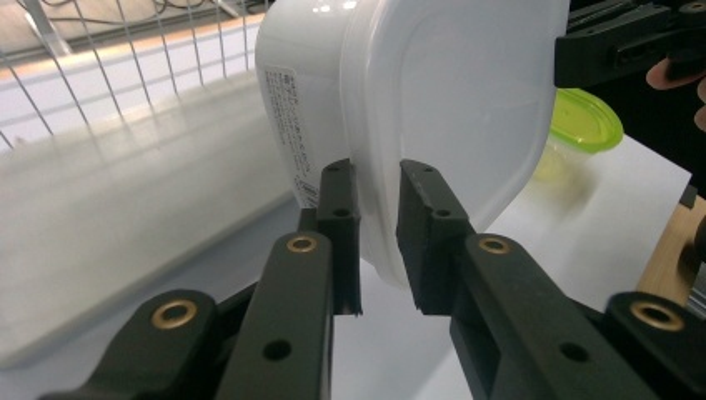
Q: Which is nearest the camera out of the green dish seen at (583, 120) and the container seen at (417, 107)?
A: The container.
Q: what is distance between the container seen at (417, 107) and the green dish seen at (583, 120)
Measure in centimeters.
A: 28.8 cm.
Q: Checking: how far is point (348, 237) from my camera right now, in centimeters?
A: 8.0 cm.
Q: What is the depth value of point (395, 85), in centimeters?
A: 11.0 cm.
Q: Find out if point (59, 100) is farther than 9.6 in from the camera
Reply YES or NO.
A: YES.
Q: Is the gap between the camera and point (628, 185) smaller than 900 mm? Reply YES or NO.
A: YES.
